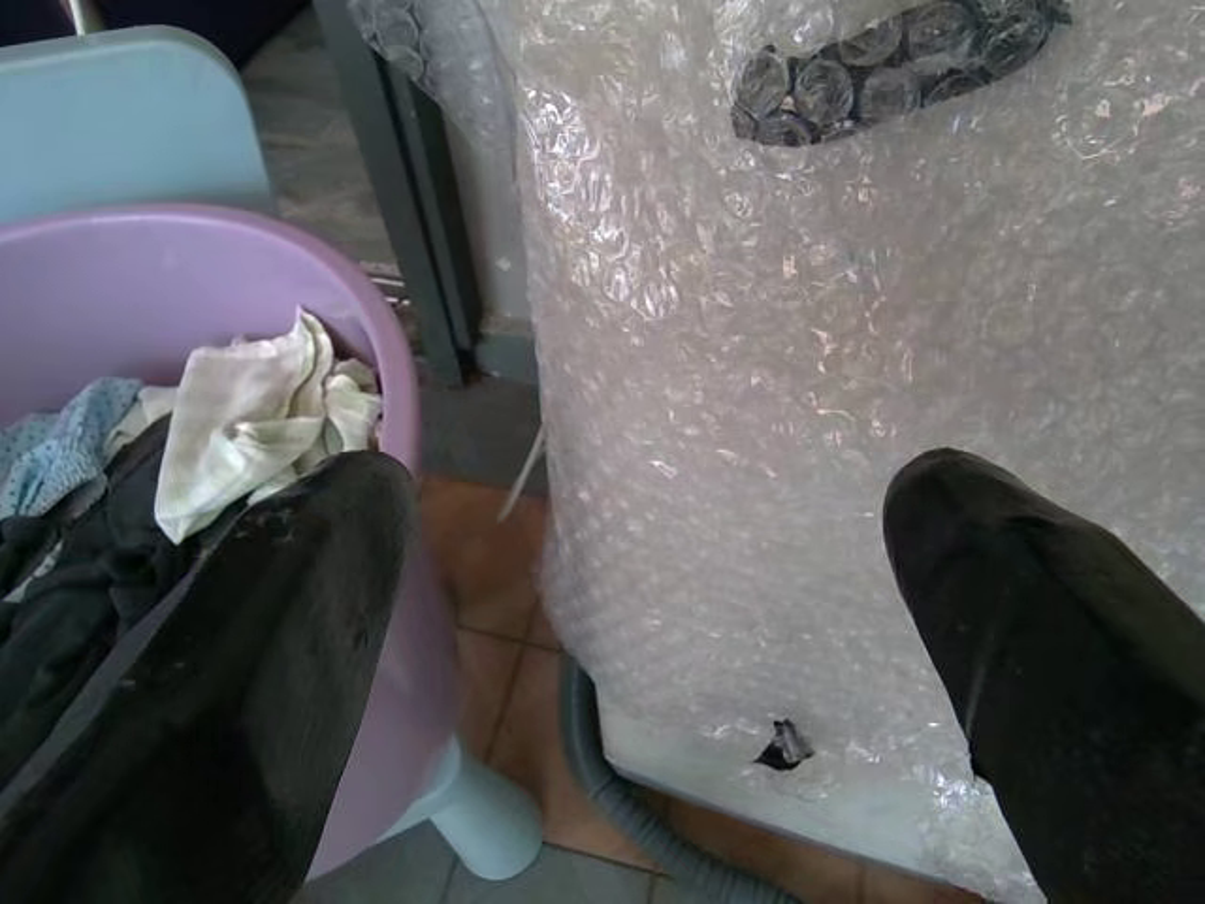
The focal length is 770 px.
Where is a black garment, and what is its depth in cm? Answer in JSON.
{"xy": [119, 564], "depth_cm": 31.6}
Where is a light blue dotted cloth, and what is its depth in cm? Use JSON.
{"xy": [51, 452], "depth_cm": 37.2}
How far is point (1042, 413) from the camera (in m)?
0.155
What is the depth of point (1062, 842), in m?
0.067
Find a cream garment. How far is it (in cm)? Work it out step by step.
Position in the image: (232, 452)
Edges: (165, 457), (353, 362)
Span in pixels = sqrt((353 - 165)^2 + (457 - 362)^2) = 211 px
Real span ≈ 9.3 cm
Distance from the camera = focal length * real span / span in pixels = 770 * 9.3 / 211 = 33.9 cm
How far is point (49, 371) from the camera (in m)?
0.409
